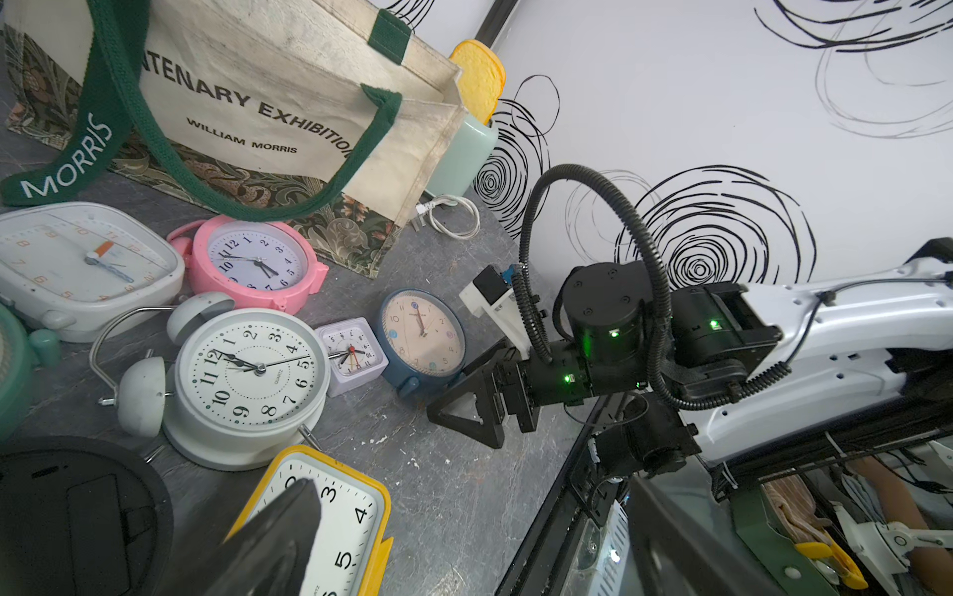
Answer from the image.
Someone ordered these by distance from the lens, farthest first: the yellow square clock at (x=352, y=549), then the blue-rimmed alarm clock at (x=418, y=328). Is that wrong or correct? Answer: wrong
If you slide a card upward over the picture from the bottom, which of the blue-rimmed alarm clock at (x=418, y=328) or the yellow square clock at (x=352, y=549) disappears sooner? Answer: the yellow square clock
